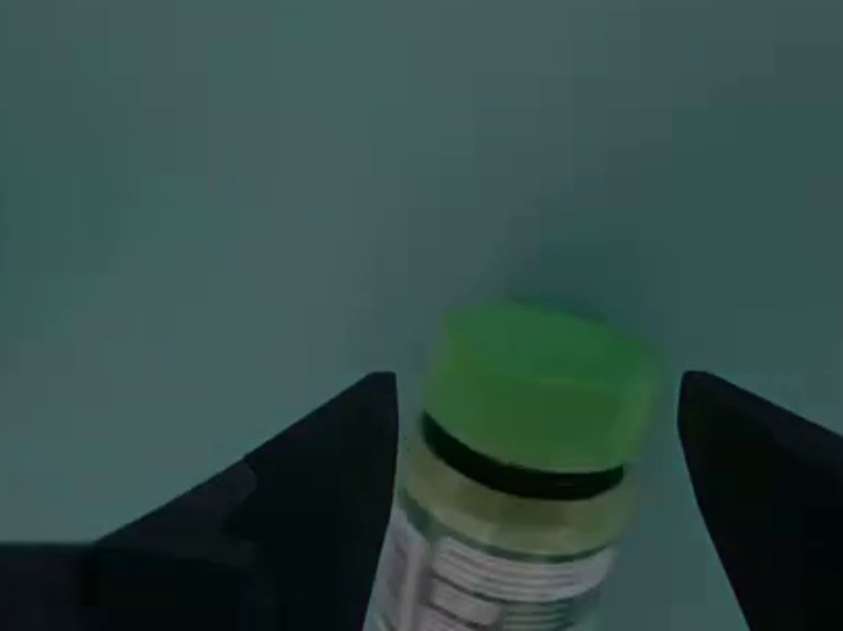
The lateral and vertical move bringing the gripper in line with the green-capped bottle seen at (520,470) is 0.1 in to the left and 0.9 in down.
